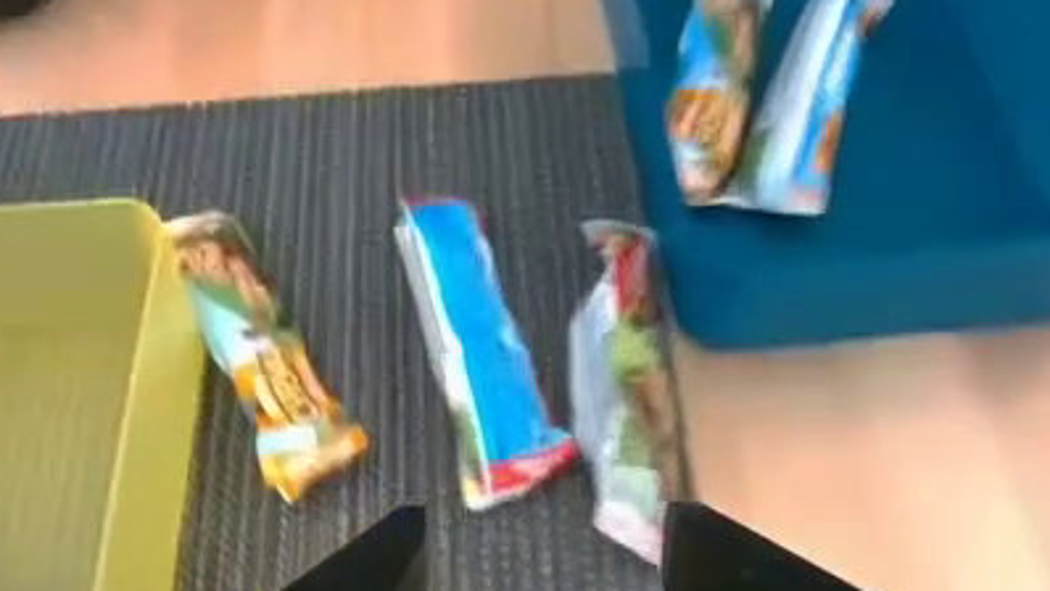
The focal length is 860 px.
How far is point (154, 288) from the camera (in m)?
0.28
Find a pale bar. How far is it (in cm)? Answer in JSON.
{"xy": [626, 386], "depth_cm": 30.1}
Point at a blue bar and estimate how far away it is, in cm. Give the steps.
Position in the image: (481, 386)
Edges: (429, 359), (521, 335)
Size in pixels = √((521 − 429)² + (359 − 335)²) = 95 px
True size ≈ 3.5 cm
Depth = focal length × true size / size in pixels = 860 × 3.5 / 95 = 31.7 cm
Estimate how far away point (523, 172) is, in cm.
38.0
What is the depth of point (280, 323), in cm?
32.2
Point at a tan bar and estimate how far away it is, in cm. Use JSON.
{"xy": [270, 386], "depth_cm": 30.4}
